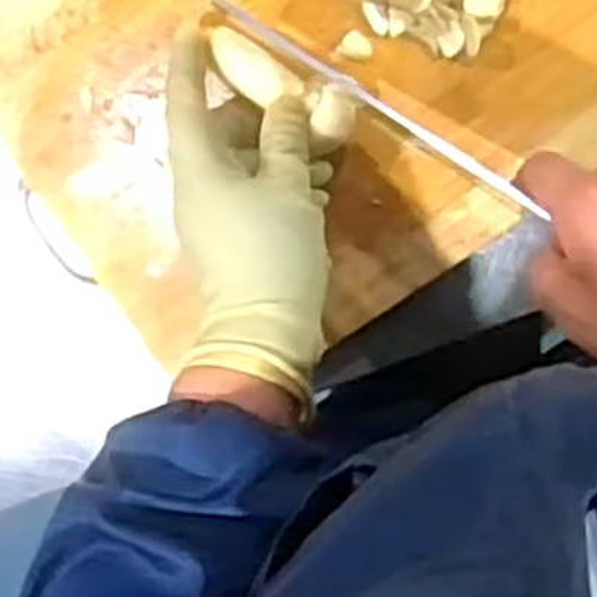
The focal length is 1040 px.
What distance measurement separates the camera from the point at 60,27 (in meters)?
0.568

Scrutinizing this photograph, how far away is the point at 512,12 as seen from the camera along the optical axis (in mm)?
522

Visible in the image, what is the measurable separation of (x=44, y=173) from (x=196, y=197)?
143 millimetres

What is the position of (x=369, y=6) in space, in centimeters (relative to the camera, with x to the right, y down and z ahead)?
(3.7, -15.1, 52.5)

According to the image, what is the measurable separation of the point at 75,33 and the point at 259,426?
258 millimetres

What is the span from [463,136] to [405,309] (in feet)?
0.344

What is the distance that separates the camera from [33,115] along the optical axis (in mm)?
586

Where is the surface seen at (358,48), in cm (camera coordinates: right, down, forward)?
(3.2, -13.1, 53.6)

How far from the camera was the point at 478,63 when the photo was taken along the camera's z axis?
53.0 cm

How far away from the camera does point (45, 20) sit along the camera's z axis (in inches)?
22.36

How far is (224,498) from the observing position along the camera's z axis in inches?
16.57

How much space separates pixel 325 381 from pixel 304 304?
0.139 metres

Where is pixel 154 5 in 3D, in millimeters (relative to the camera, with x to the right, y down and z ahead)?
(-79, -159, 554)

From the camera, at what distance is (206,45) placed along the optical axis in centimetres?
52.6

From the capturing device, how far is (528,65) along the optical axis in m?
0.527

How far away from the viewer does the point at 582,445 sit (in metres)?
0.256
